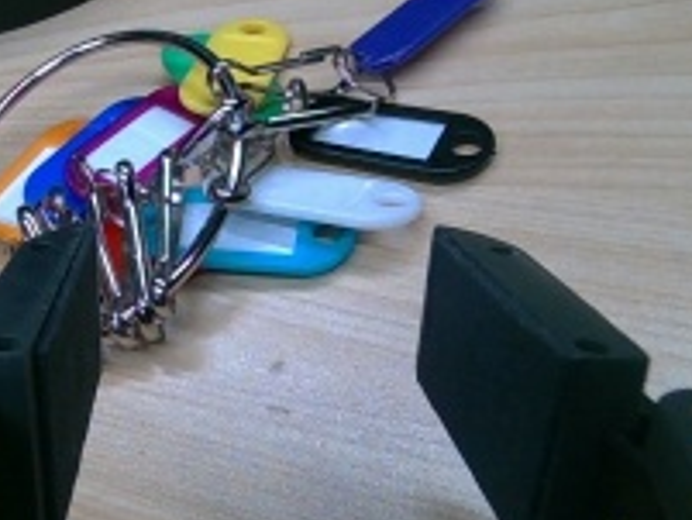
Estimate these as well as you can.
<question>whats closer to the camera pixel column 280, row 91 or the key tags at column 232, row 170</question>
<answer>key tags at column 232, row 170</answer>
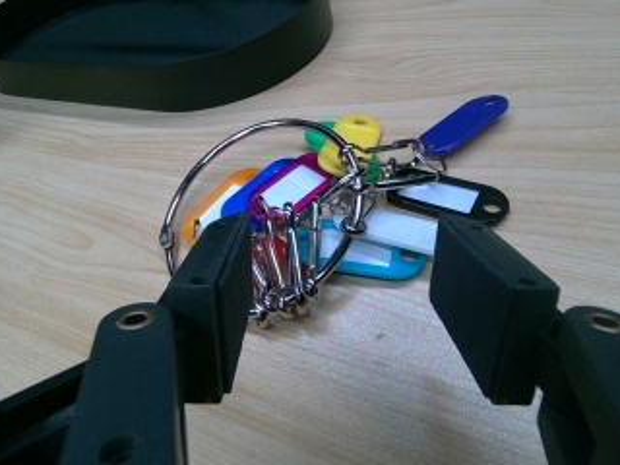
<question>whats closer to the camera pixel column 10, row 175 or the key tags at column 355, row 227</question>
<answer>key tags at column 355, row 227</answer>
